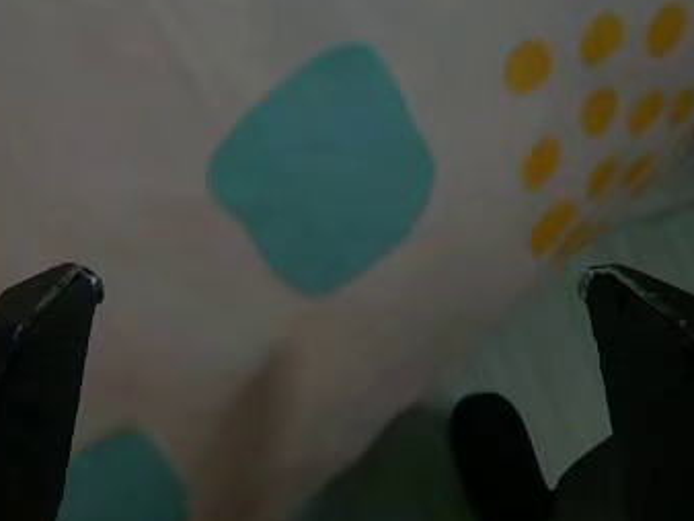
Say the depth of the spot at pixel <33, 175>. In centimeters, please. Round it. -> 16 cm
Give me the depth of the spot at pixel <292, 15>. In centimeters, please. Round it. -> 18 cm
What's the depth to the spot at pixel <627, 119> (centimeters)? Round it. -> 23 cm
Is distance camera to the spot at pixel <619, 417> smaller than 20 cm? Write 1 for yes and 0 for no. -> 1
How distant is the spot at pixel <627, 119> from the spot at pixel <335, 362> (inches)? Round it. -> 4 in
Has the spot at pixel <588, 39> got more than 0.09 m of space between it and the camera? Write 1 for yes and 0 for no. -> 1
